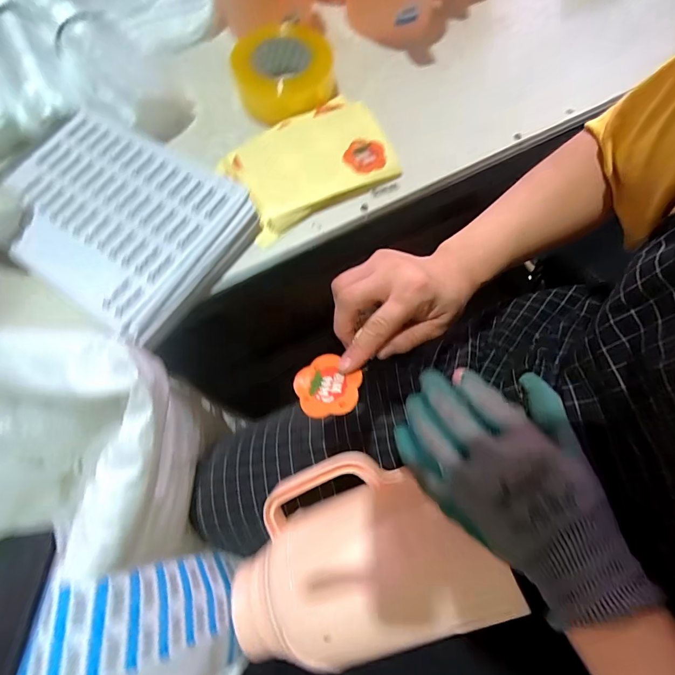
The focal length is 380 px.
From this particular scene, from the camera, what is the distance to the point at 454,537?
29.0cm

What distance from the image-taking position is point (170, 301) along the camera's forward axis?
1.357ft

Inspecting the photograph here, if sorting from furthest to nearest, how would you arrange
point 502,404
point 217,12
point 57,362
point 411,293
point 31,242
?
point 217,12
point 31,242
point 57,362
point 411,293
point 502,404

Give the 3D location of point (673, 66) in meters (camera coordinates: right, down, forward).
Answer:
(0.233, -0.188, 0.261)

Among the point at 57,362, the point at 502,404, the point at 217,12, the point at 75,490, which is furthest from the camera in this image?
the point at 217,12

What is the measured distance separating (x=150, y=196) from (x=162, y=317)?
0.498 ft

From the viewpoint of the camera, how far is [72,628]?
0.290m

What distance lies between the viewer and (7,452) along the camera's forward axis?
35.4cm

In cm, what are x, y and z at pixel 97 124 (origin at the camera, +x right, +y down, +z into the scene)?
(-31.3, -27.8, 49.2)

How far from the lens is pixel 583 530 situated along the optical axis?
0.234m

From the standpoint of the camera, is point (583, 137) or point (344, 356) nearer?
point (344, 356)

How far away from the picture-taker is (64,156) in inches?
18.53

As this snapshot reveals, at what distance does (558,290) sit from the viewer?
0.426 metres

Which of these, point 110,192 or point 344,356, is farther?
point 110,192

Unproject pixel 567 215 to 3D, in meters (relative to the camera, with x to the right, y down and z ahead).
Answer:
(0.218, -0.115, 0.355)

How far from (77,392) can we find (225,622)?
0.884 ft

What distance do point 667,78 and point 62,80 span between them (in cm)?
68.2

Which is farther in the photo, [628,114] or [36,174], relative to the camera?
[36,174]

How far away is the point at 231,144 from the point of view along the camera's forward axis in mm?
547

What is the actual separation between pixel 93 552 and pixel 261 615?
0.522ft

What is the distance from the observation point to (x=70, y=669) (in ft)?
0.933

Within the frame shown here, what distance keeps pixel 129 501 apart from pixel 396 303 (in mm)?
276

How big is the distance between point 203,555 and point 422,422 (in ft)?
0.999
